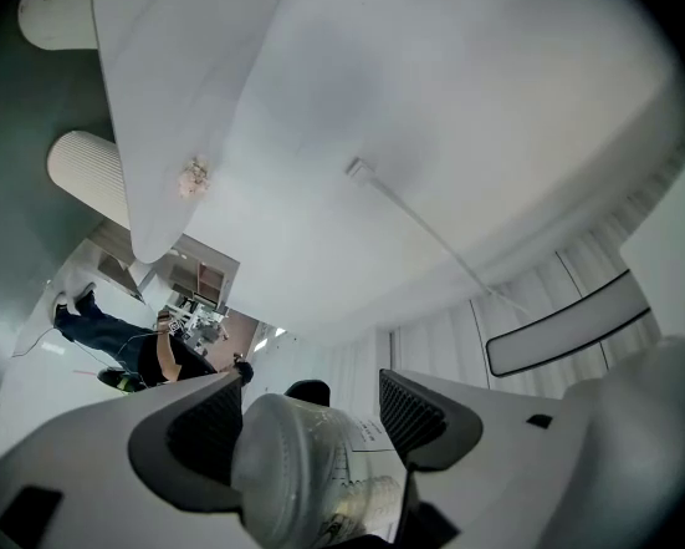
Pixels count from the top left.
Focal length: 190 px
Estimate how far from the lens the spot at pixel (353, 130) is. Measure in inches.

about 29.6 in

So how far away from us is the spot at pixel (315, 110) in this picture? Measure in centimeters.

about 62.4 cm

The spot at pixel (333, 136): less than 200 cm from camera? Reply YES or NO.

YES

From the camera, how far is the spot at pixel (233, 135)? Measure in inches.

about 24.8 in

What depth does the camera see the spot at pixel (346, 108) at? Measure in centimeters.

about 64.5 cm

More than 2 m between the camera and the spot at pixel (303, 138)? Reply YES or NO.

NO

